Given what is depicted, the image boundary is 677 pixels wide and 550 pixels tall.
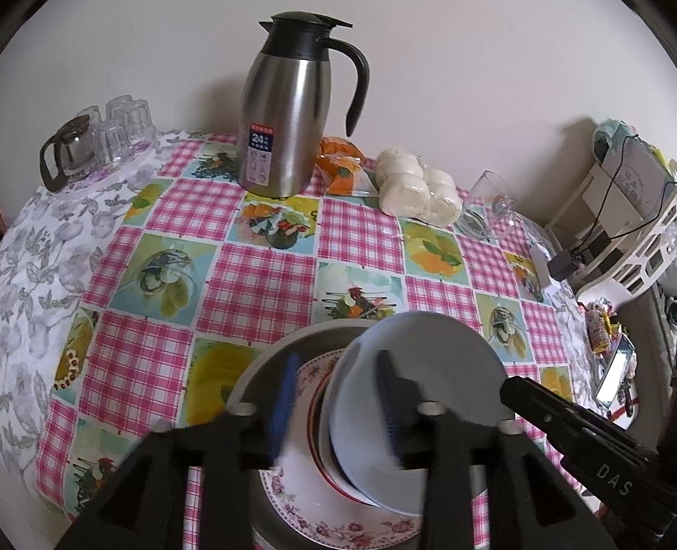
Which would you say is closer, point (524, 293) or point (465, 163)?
point (524, 293)

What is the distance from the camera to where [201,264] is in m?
0.302

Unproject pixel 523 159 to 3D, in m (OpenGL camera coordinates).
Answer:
(0.465, 0.296, -0.529)

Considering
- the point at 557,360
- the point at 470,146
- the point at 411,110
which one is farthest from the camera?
the point at 470,146

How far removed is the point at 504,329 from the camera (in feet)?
1.216

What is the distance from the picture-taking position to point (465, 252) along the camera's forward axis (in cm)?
44.2

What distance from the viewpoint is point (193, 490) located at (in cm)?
16.2

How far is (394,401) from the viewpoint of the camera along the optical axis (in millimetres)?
83

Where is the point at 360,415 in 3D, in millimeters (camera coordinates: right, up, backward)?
(11, -70, -123)

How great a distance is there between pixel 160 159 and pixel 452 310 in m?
0.560

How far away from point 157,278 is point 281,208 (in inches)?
7.95

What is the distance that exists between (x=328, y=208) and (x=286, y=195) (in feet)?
0.225

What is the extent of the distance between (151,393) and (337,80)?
56.7 cm

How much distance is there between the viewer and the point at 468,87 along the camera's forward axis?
41.5 centimetres

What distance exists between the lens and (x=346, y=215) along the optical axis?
41.2 cm

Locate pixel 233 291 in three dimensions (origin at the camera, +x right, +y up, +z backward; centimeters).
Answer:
(-12.0, -1.8, -29.5)

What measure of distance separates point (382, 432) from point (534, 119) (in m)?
0.705

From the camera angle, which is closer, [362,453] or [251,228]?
[362,453]

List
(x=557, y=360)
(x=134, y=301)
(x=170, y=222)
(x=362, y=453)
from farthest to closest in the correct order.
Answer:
(x=557, y=360)
(x=170, y=222)
(x=134, y=301)
(x=362, y=453)

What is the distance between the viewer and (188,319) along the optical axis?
26.0cm

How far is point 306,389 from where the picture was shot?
212 millimetres

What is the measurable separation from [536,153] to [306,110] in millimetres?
586

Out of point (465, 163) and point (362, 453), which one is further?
point (465, 163)
